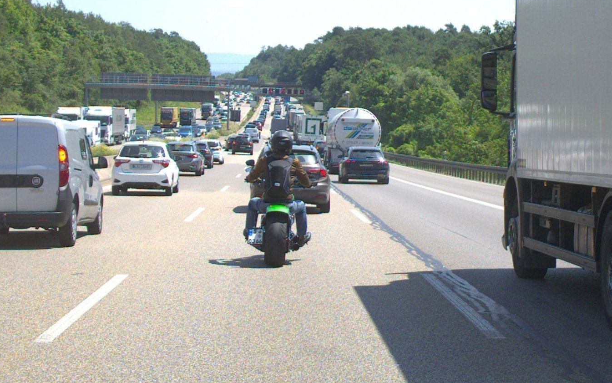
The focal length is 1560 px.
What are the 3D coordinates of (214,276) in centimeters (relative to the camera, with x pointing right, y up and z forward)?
(-104, -96, 1788)

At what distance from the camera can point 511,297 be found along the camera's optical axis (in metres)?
15.8

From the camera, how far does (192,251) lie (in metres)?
21.9

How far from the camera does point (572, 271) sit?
1653 centimetres

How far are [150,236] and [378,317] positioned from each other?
11710 mm

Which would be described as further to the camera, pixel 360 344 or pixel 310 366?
pixel 360 344

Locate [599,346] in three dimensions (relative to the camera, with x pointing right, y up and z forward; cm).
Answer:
(227, -118, 1204)

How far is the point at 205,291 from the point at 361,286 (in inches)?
72.2

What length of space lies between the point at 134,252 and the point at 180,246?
130 centimetres

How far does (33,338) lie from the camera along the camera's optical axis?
12.2 m

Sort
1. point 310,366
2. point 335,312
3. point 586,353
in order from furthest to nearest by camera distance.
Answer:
point 335,312
point 586,353
point 310,366

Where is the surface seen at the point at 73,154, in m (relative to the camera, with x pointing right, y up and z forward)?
(-3.24, 0.52, 21.73)

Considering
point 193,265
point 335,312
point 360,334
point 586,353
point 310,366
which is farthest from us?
point 193,265

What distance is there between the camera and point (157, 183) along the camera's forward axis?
42.2m

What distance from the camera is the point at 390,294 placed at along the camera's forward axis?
1593cm

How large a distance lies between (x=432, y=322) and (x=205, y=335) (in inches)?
83.2

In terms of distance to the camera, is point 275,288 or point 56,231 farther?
point 56,231

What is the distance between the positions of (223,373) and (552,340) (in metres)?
3.02

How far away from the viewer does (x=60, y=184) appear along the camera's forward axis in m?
21.6

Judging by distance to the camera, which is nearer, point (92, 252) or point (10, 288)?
point (10, 288)

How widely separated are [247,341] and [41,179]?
9.94 meters

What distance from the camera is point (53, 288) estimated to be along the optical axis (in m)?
16.4

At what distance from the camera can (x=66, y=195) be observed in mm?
21473
